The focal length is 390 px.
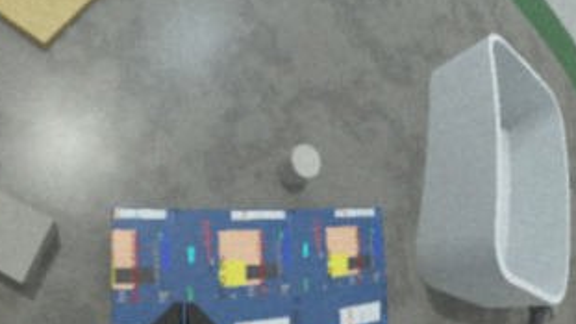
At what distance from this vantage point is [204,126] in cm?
23.5

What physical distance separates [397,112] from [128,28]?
22.2 centimetres

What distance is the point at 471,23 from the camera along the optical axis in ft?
1.484

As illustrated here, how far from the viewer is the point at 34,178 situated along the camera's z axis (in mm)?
177

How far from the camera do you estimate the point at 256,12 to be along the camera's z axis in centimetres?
28.1

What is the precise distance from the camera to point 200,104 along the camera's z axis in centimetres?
23.8

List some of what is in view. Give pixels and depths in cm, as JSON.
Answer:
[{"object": "book", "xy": [262, 286], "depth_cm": 21.4}, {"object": "cap", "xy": [299, 163], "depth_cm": 23.7}, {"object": "cube", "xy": [10, 236], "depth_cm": 13.9}, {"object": "bin", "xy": [475, 182], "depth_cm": 26.9}]

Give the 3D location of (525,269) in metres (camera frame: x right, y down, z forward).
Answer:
(0.238, 0.102, 0.332)

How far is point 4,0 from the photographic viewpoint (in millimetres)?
181

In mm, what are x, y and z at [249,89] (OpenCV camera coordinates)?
(-25, -48, 258)

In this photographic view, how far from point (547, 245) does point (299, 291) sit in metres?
0.263

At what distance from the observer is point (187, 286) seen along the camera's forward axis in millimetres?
193

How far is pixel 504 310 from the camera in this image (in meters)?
0.347

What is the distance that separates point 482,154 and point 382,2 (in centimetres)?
18.1
